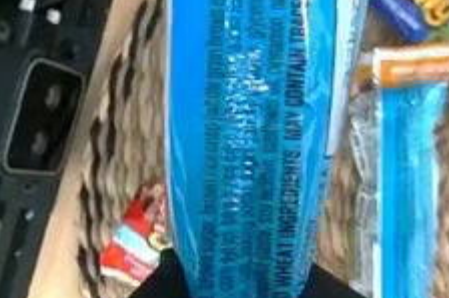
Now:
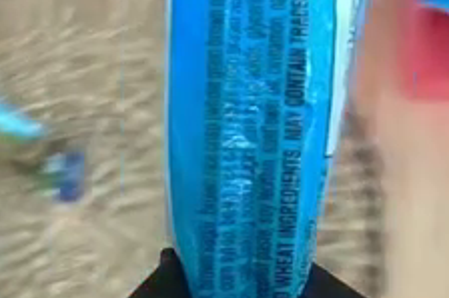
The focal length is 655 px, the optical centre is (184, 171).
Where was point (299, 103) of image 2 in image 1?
moved
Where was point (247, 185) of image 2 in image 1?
moved
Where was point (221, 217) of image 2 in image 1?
moved
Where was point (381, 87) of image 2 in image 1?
out of view
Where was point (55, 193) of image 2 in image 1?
out of view
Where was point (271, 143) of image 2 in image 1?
moved
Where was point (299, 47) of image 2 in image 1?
moved
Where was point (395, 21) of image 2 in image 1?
out of view
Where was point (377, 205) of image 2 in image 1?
out of view
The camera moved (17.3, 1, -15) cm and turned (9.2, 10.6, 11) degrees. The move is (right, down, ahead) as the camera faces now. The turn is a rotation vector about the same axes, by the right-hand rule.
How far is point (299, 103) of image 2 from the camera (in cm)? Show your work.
Same point in image 1: it moved, so can't triangulate
Depth ≈ 8.2 cm
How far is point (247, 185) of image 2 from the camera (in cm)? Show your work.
Same point in image 1: it moved, so can't triangulate
Depth ≈ 8.3 cm
